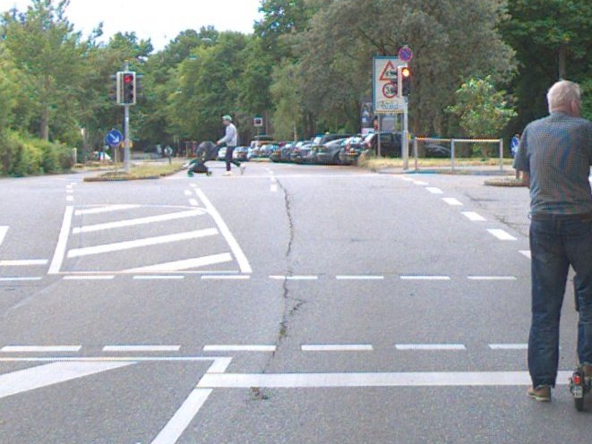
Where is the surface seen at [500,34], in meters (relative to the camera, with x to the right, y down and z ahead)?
(7.61, -6.71, 53.63)

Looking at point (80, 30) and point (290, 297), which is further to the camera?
point (80, 30)

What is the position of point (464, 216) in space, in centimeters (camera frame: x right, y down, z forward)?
(277, -8, 2373)

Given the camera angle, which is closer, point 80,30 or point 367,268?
point 367,268

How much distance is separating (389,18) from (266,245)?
34.2 metres

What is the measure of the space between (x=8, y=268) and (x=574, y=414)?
9.64m

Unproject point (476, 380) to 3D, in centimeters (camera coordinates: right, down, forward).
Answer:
(116, 97, 927)

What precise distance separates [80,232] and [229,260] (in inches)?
184

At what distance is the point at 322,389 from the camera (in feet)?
29.1

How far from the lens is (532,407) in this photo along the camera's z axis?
8275 mm

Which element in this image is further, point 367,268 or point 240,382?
point 367,268

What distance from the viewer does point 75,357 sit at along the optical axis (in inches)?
407

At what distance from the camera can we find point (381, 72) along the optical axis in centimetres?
5450

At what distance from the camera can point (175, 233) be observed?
21.0 meters

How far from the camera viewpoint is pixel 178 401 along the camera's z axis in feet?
28.2

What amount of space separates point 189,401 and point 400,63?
152 ft

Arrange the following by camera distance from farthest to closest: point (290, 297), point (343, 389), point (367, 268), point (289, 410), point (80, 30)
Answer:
point (80, 30) → point (367, 268) → point (290, 297) → point (343, 389) → point (289, 410)

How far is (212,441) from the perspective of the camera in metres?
7.46

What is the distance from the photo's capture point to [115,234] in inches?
825

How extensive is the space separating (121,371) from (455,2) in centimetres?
4387

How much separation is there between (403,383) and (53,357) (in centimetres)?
261

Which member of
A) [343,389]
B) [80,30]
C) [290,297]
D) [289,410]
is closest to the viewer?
[289,410]

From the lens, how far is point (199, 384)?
912 centimetres
